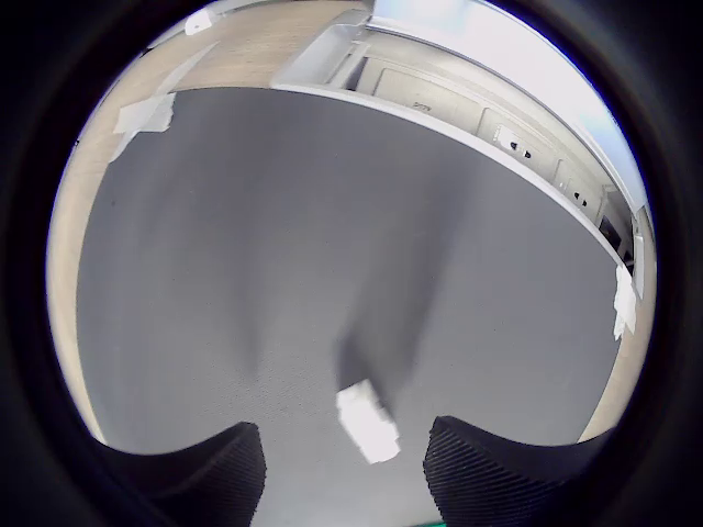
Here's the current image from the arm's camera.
Estimate the camera's range to the white terminal at pixel (x=369, y=419). Spell it out.
Answer: Eight centimetres.
Range to the point at (x=255, y=153)? Spell it out.
Answer: Eleven centimetres.
How far off is the white terminal at pixel (x=369, y=419) from the point at (x=395, y=189)? Spell it out.
Answer: Eight centimetres.
Estimate the real-world distance between the point at (x=500, y=391) and the point at (x=540, y=208). Spell it out.
Answer: Eight centimetres.
What's the distance to the point at (x=411, y=322) from the camera position? Spell it out.
Answer: Eleven centimetres.
